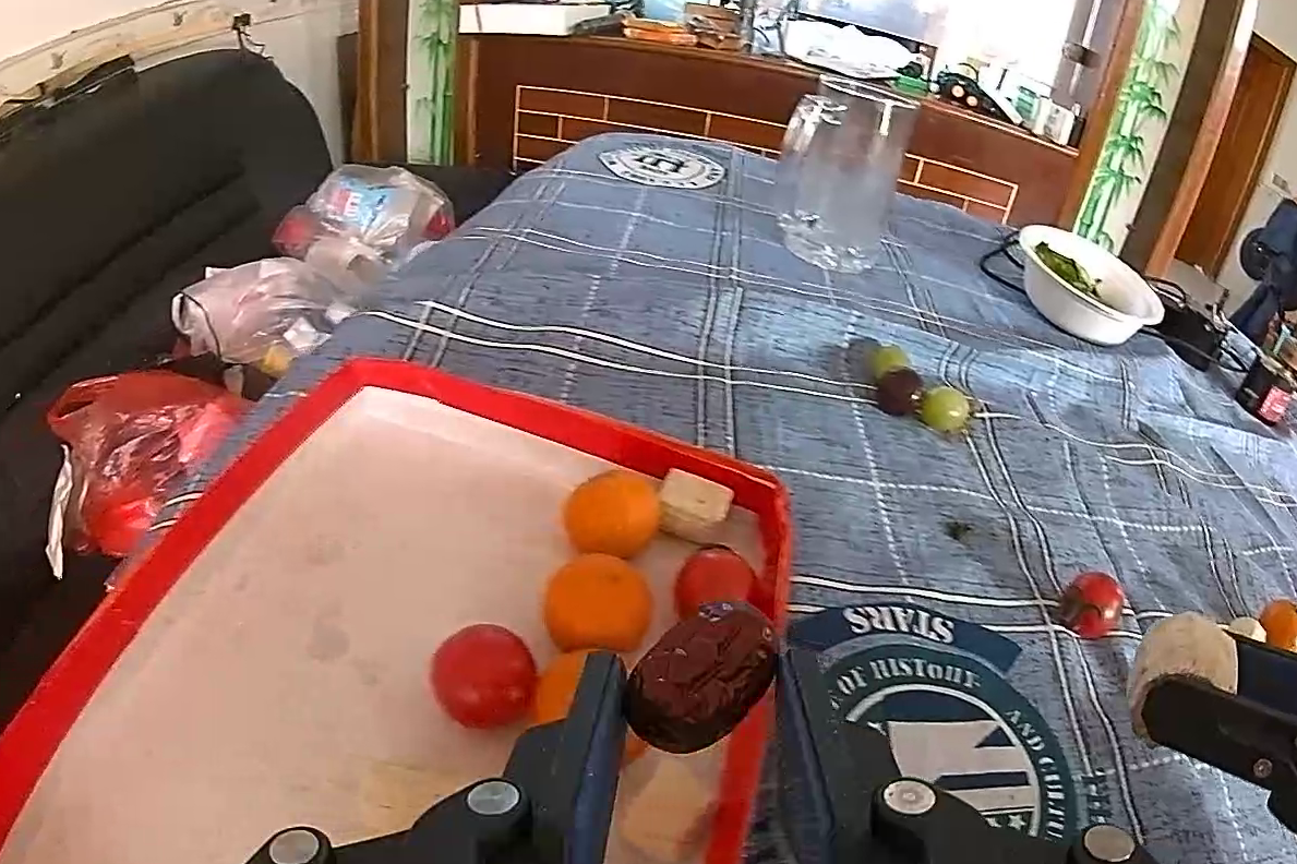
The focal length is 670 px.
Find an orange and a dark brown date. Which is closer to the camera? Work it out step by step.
Orange: at (613, 512), depth ≈ 23.3 cm
Dark brown date: at (705, 674), depth ≈ 11.0 cm
Comparison: 11.0 < 23.3
Closer: dark brown date
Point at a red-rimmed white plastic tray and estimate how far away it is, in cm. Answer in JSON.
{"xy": [243, 688], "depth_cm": 17.1}
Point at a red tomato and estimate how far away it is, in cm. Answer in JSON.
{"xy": [480, 674], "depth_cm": 17.5}
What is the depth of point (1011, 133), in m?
0.997
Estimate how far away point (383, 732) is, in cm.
17.7
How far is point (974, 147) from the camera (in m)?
1.036
